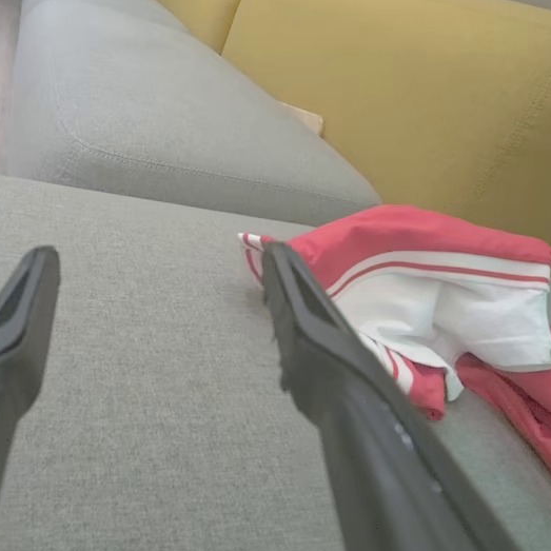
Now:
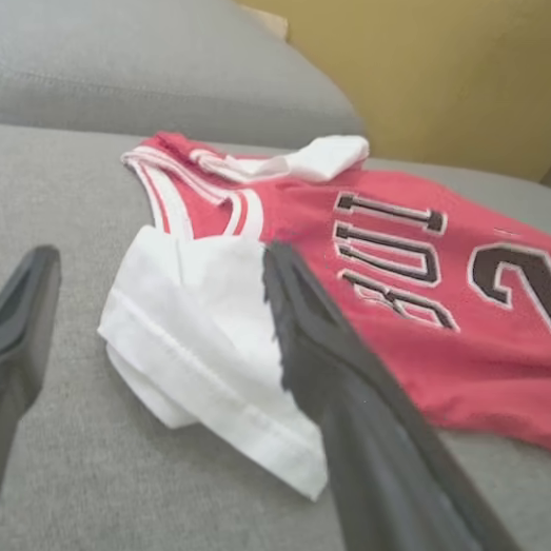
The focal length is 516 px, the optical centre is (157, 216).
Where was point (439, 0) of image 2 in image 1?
[458, 110]
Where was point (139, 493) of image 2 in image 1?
[193, 441]
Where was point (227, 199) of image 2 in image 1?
hidden
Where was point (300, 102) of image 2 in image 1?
[330, 190]
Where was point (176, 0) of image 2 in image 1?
[224, 96]
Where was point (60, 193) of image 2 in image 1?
[134, 242]
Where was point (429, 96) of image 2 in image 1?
[448, 192]
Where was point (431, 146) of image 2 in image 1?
hidden
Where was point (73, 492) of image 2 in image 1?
[148, 433]
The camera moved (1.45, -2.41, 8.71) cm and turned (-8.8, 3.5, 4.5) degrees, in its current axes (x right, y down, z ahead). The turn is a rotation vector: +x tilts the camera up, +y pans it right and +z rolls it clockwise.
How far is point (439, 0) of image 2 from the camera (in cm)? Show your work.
Match in image 1: (458, 110)
Lens distortion: too large to triangulate
Estimated depth ≈ 69.2 cm
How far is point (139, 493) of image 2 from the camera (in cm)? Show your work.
Match in image 1: (193, 441)
Lens distortion: small
With the camera's turn undone = (193, 441) rotated by (8.8, -3.5, -4.5) degrees = (174, 349)
Disparity in y = 349 - 493 = -144 px
Pixels from centre = 349 - 216 = 133 px
Depth = (focal length · move down - pixels from centre · move ahead) / disparity = (516 · (-2.41) - 133 · 8.71) / (-144) = (-1243.56 - 1158.43) / (-144) = -2401.99 / (-144) = 16.7 cm
